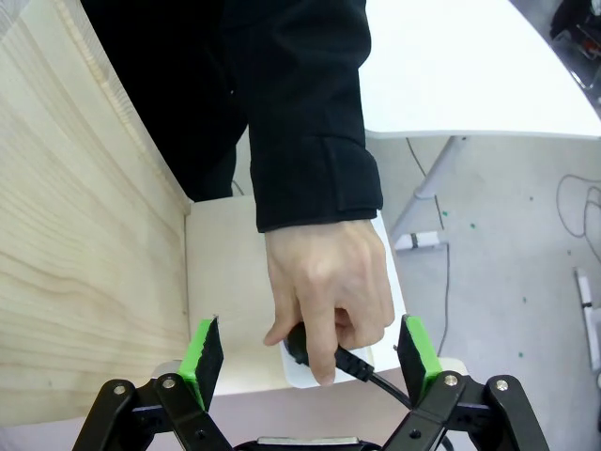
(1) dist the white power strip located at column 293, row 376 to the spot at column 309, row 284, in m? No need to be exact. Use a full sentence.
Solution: The actual distance between the white power strip located at column 293, row 376 and the spot at column 309, row 284 is close to 0.13 meters.
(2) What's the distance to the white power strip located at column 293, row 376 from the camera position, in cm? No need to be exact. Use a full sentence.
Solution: From the viewpoint of this photo, the white power strip located at column 293, row 376 is 29 centimeters away.
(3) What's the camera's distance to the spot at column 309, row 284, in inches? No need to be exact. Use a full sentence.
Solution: Measured from the camera, the spot at column 309, row 284 is 8 inches away.
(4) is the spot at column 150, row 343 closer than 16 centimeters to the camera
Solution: no
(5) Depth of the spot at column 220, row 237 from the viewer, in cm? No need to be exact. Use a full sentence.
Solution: Relative to the camera, the spot at column 220, row 237 sits at a depth of 33 centimeters.
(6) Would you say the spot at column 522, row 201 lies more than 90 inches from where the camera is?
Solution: no
